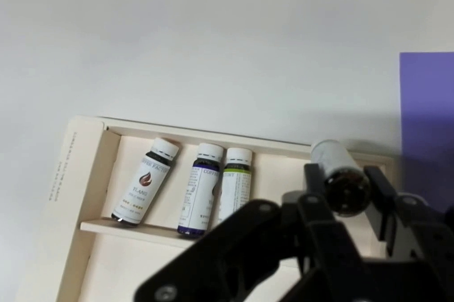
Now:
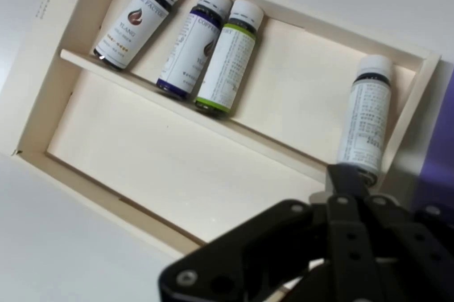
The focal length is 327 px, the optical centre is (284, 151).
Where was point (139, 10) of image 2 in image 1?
[148, 173]
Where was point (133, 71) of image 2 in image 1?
[145, 222]
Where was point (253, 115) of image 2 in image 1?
hidden
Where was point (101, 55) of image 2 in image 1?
[119, 218]
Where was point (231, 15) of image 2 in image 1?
[228, 160]
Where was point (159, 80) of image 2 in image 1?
[179, 227]
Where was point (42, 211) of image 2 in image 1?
out of view
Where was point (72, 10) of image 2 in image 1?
[85, 186]
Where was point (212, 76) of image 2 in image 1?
[226, 213]
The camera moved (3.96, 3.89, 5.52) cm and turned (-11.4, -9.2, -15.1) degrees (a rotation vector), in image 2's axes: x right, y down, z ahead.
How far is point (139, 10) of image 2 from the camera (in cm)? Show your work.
Same point in image 1: (148, 173)
Lens distortion: small
Without the rotation = (148, 173) rotated by (11.4, 9.2, 15.1) degrees = (212, 80)
Parallax in x = 212 − 139 = 73 px
Pixels from centre = 212 − 284 = -72 px
Depth = (focal length × move right − pixels from centre × move ahead) / parallax = (327 × 3.96 − (-72) × 5.52) / 73 = (1294.92 − (-397.44)) / 73 = 1692.36 / 73 = 23.2 cm
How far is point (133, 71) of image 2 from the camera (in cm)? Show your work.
Same point in image 1: (145, 222)
Lens distortion: small
Without the rotation = (145, 222) rotated by (11.4, 9.2, 15.1) degrees = (200, 125)
Parallax in x = 200 − 133 = 67 px
Pixels from centre = 200 − 284 = -84 px
Depth = (focal length × move right − pixels from centre × move ahead) / parallax = (327 × 3.96 − (-84) × 5.52) / 67 = (1294.92 − (-463.68)) / 67 = 1758.6 / 67 = 26.2 cm
